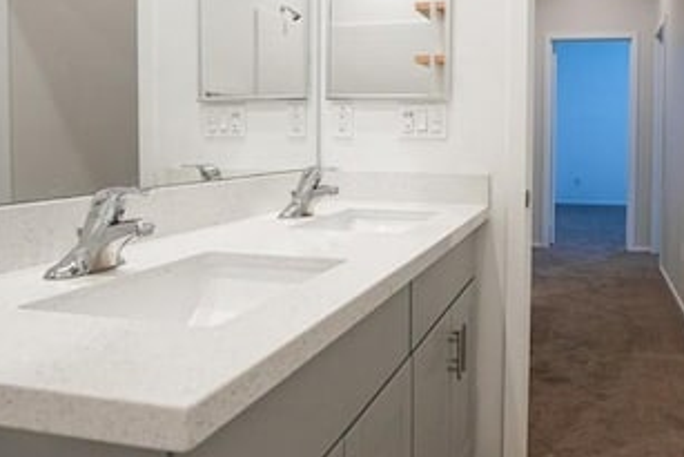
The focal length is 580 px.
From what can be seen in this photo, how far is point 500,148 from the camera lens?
1.80m

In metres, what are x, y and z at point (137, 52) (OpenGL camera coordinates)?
(-0.42, 0.39, -1.32)

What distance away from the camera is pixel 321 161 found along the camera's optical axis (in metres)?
2.07

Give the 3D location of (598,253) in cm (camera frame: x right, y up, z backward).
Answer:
(243, -23, -522)

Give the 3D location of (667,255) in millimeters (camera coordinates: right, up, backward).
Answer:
(2552, -211, -4237)

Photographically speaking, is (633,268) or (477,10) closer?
(477,10)

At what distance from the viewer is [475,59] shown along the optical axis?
1.79 m

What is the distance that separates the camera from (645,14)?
4.89 m

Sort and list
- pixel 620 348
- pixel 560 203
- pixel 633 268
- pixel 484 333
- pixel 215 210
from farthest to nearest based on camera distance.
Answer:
pixel 560 203 → pixel 633 268 → pixel 620 348 → pixel 484 333 → pixel 215 210

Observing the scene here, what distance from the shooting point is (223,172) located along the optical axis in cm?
163

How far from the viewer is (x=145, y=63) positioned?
4.40ft

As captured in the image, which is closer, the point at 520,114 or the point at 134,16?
the point at 134,16

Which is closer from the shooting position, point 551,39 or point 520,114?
point 520,114

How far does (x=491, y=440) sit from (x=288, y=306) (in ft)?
4.53

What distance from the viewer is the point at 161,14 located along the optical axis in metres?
1.37

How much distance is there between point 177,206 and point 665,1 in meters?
4.48

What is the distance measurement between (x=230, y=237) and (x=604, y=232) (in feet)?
19.0

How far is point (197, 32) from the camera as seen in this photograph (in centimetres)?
150

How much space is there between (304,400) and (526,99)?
1.29 metres

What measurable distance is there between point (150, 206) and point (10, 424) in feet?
2.58

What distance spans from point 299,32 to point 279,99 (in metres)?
0.25

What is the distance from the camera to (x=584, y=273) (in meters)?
4.51

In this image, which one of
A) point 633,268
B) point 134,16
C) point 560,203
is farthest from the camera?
point 560,203
